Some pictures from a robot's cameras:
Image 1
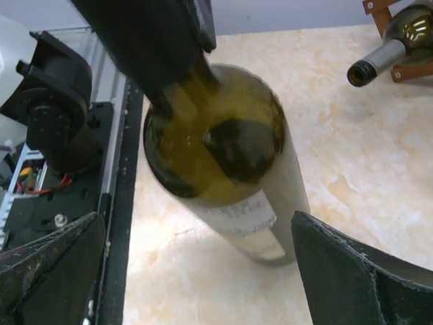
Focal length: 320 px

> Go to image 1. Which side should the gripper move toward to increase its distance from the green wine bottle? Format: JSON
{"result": "left"}
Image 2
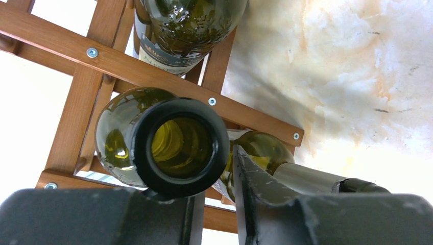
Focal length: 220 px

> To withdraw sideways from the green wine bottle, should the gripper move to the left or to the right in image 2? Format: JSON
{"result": "right"}
